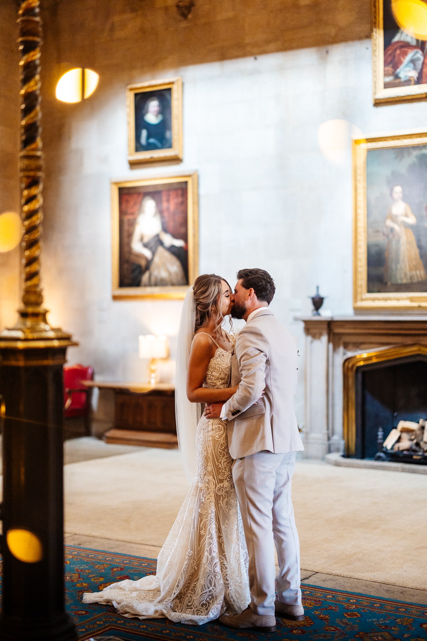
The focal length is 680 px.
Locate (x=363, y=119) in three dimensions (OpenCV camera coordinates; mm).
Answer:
(1971, -2654, 8992)

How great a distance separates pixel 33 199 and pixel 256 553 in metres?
2.07

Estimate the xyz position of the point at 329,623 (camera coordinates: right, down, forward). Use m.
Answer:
(0.63, 1.64, 3.69)

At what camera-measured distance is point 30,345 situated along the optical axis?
9.23 feet

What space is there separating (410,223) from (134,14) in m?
5.52

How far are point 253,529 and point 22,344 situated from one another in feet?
5.14

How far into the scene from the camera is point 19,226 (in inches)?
460

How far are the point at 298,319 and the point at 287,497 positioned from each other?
5.57 meters

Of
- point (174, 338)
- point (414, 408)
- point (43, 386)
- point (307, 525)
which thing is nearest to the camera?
point (43, 386)

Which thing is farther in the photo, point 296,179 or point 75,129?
point 75,129

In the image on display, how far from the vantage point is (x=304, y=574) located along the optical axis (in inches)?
181

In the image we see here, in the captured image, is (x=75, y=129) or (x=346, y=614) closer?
(x=346, y=614)

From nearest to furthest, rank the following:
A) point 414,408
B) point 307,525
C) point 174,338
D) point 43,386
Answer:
point 43,386
point 307,525
point 414,408
point 174,338

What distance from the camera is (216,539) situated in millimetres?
3779

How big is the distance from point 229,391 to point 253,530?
752 mm

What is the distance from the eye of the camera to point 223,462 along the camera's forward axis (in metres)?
3.87

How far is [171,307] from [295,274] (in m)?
2.11

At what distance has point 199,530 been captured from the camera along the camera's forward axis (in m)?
3.82

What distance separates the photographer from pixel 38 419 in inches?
113

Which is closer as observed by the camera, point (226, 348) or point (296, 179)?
point (226, 348)

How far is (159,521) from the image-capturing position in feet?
19.5

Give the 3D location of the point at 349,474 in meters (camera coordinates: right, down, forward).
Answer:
(1.60, 1.81, 8.02)

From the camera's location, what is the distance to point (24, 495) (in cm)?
285
